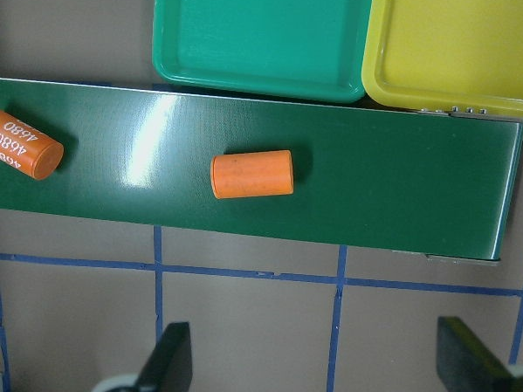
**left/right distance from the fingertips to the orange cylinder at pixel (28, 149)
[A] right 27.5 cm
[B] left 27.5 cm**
[B]

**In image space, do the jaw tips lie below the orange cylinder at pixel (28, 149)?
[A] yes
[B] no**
[A]

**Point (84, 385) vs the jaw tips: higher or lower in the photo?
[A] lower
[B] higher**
[A]

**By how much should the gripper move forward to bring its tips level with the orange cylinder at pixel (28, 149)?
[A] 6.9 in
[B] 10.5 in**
[B]

